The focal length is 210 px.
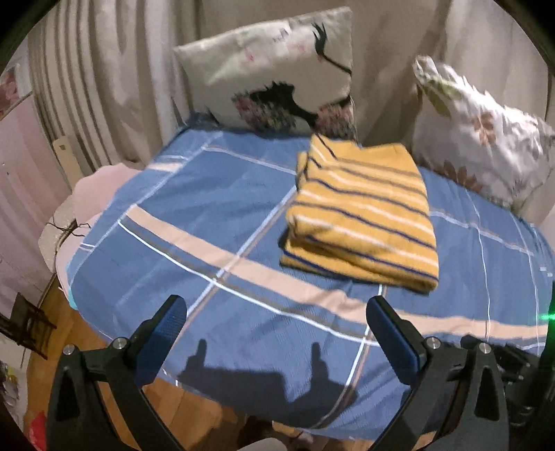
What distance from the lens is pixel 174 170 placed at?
1.260 ft

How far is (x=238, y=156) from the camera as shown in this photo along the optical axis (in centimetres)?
41.3

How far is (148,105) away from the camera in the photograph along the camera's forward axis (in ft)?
1.69

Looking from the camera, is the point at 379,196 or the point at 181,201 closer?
the point at 379,196

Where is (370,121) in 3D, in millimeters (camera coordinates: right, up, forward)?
(242, 289, 458)

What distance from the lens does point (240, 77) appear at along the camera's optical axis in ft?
1.27

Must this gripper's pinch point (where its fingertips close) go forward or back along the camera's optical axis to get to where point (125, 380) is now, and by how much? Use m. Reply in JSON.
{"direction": "back", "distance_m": 0.089}

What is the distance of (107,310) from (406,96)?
699 millimetres

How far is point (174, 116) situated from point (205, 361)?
0.61 m

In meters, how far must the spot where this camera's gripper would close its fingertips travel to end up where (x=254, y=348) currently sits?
0.10

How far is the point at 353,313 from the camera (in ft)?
0.71

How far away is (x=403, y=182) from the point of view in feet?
0.92

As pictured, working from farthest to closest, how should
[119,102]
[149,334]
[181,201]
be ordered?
[119,102], [181,201], [149,334]

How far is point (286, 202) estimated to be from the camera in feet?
1.07

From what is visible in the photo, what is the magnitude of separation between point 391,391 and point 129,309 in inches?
12.42

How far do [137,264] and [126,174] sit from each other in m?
0.73

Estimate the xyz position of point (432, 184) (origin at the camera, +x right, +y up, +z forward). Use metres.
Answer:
(0.346, 0.109, 0.373)

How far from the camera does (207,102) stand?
0.48 m

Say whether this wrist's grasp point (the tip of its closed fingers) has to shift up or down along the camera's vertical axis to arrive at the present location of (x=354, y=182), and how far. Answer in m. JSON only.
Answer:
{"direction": "up", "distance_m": 0.104}

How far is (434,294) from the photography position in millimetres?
223

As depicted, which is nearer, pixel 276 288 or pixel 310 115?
pixel 276 288

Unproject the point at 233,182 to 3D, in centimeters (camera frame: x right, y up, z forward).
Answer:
(-7.7, 8.9, 36.0)

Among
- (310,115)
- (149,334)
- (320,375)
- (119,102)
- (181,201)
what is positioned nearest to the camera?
(149,334)

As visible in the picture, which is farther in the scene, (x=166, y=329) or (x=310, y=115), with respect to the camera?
(x=310, y=115)

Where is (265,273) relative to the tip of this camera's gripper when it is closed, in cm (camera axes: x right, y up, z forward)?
(-1.4, -1.3, 12.0)

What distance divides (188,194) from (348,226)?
265mm

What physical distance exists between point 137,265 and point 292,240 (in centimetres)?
21.6
